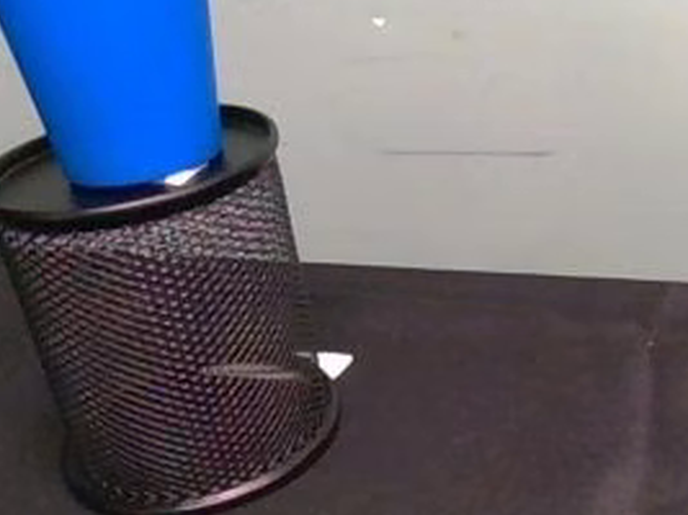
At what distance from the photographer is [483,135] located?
0.680m

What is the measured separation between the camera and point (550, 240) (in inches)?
27.41

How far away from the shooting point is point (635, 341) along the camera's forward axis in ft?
1.136

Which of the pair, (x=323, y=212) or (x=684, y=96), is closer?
(x=684, y=96)

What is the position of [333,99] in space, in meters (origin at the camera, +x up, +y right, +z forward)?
(0.110, -0.006, 0.717)

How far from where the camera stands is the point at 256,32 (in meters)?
0.720

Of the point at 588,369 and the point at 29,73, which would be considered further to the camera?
the point at 588,369

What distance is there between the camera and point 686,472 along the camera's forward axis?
277 mm

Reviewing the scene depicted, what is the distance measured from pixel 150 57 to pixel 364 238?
1.665 ft

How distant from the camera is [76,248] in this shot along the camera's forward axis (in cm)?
26.3

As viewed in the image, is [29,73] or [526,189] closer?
[29,73]

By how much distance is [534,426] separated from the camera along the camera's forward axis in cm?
30.9

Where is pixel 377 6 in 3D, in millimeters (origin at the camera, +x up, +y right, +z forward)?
(164, 23, 671)

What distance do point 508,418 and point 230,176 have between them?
0.390 ft

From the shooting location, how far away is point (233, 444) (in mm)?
292

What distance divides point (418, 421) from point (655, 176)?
37.9 cm

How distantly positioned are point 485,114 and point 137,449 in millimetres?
438

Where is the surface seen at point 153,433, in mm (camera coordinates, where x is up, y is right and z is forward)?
(-49, -52, 286)

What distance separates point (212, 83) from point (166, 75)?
18 mm

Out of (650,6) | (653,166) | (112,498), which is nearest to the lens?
(112,498)

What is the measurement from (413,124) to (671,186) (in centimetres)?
17.9

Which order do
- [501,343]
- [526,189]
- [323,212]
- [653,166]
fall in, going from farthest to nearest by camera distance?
[323,212], [526,189], [653,166], [501,343]

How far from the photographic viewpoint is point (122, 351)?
27.7 centimetres
